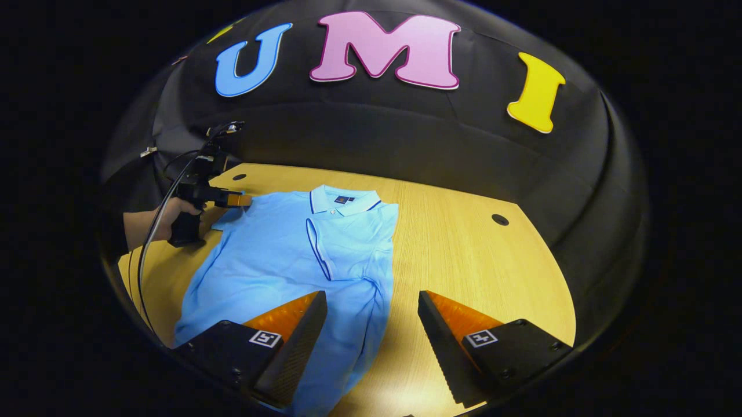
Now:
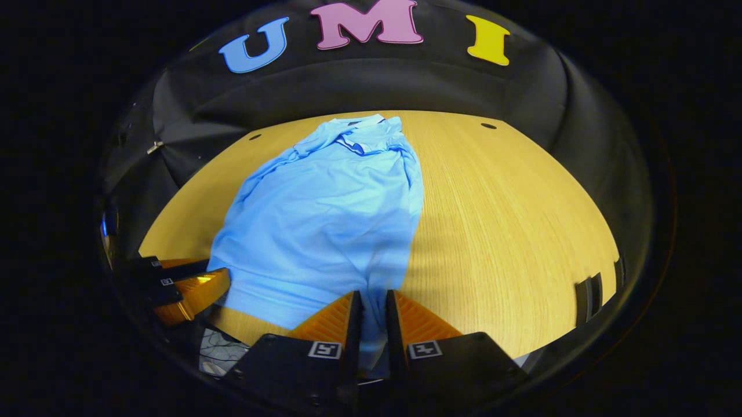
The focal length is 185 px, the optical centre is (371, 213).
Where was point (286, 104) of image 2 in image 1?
[276, 146]
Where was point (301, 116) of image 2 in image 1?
[291, 164]
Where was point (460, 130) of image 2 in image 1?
[464, 232]
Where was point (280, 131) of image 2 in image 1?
[262, 180]
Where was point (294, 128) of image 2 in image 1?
[276, 183]
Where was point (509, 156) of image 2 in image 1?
[507, 288]
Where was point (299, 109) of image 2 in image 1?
[289, 156]
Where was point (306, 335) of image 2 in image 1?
on the gripper
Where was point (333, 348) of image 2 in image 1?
on the gripper
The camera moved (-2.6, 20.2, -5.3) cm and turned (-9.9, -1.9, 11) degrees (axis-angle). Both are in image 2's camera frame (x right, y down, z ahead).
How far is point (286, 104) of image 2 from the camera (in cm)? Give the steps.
Same point in image 1: (276, 146)
Lens distortion: too large to triangulate
Depth: about 55.7 cm
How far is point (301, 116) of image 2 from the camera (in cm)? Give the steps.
Same point in image 1: (291, 164)
Lens distortion: too large to triangulate
Depth: about 62.0 cm
